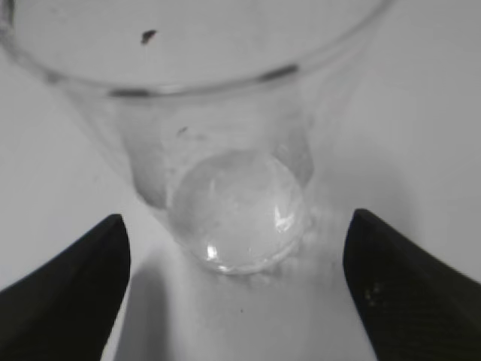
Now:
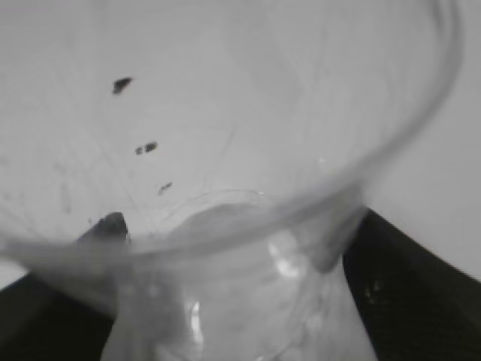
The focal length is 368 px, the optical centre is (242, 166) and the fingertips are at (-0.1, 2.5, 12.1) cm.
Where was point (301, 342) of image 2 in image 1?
[299, 252]
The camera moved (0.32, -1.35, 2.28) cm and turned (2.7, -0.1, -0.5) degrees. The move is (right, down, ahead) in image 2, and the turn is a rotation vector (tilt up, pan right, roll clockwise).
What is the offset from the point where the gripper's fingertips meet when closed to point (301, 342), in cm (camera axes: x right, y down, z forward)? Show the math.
Match in image 1: (299, 252)
Lens distortion: small
Corrected for the turn = (299, 252) rotated by (-2.7, 0.1, 0.5) degrees = (300, 271)
Disparity in y = 271 - 342 = -71 px
Pixels from centre = 271 - 166 = 105 px
Depth = (focal length × move down - pixels from centre × move ahead) / disparity = (368 × (-1.35) - 105 × 2.28) / (-71) = (-496.8 - 239.4) / (-71) = -736.2 / (-71) = 10.4 cm
Right of the camera = (x - centre x) × depth / focal length = (301 - 242) × 10.4 / 368 = 1.7 cm
Down from the camera = (y - centre y) × depth / focal length = (342 - 166) × 10.4 / 368 = 5.0 cm
Offset = (right, down, depth) - fingertips = (1.7, 5.0, 10.4) - (-0.1, 2.5, 12.1) = (1.8, 2.5, -1.7) cm
Is that point where the fingertips would close? maybe
